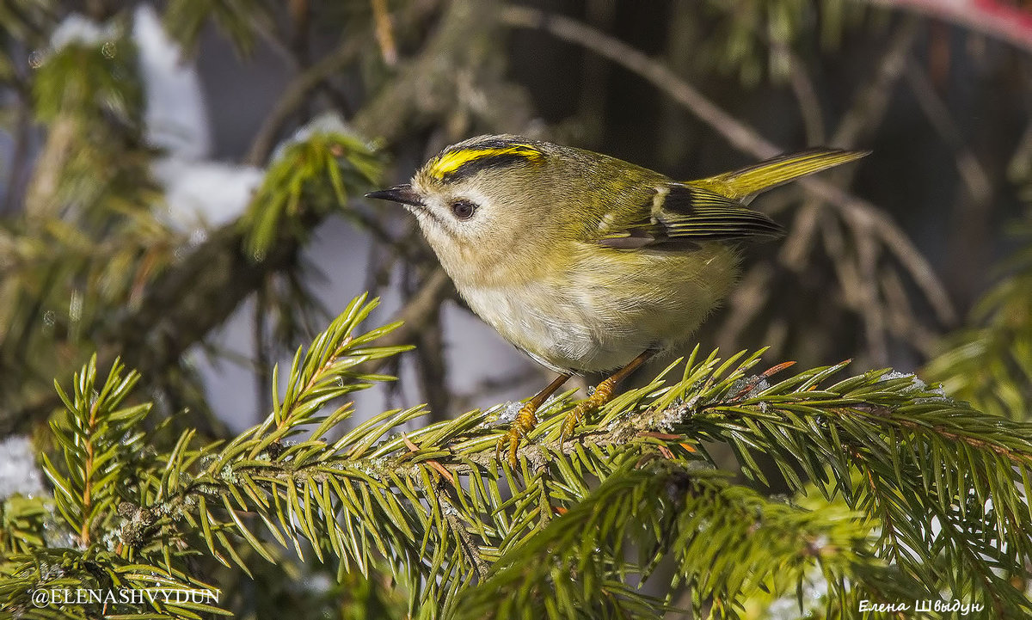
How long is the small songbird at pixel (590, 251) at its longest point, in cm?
8.6
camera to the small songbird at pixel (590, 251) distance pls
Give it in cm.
20.0
